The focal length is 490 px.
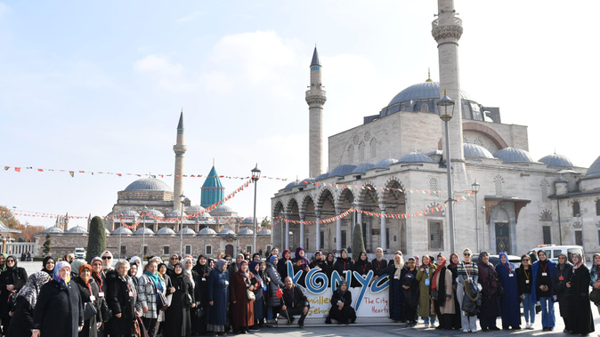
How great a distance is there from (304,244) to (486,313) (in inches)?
1396

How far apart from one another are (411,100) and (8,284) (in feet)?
123

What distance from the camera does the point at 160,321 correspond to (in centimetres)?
786

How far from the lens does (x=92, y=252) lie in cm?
2505

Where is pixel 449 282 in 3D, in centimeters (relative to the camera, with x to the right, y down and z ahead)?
(268, 204, 870)

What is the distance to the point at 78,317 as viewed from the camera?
5.75 m

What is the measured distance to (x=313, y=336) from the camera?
828cm

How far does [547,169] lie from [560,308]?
31.3 metres

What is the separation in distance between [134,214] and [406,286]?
186ft

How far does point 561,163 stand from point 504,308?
120 ft

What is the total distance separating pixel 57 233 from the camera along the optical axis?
51.3 meters

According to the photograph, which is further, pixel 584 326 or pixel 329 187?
pixel 329 187

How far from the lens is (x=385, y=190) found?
31.8 meters

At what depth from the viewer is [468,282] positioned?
27.8 ft

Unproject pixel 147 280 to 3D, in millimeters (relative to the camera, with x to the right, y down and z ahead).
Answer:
(-2245, 1654, 7298)

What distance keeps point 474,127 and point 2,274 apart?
3671cm

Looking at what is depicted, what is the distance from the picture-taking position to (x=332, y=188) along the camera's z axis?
35.7 meters

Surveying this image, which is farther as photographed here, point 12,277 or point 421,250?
point 421,250

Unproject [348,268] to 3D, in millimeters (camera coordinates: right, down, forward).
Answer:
(981, 2012, 9858)

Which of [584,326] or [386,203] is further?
[386,203]

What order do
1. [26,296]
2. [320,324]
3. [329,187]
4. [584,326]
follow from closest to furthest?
[26,296] → [584,326] → [320,324] → [329,187]

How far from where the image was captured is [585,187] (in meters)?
34.4

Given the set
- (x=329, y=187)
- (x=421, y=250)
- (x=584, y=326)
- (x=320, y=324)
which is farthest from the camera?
(x=329, y=187)
